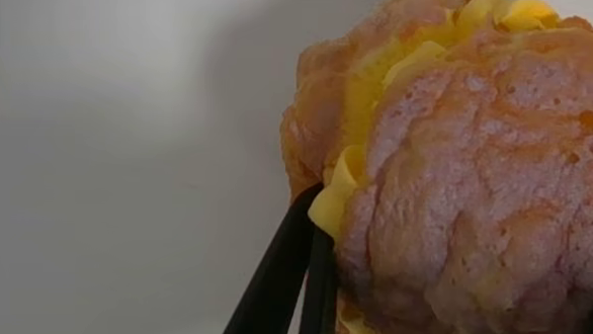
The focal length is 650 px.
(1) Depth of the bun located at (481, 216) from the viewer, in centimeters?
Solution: I'd estimate 9.1 centimeters.
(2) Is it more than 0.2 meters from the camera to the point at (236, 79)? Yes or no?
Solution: no
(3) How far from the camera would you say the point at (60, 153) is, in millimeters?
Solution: About 175 millimeters from the camera.
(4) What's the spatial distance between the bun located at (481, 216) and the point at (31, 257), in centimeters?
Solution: roughly 12.7 centimeters
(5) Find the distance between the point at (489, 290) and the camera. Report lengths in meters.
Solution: Around 0.090 meters.
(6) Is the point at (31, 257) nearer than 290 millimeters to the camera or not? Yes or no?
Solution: yes
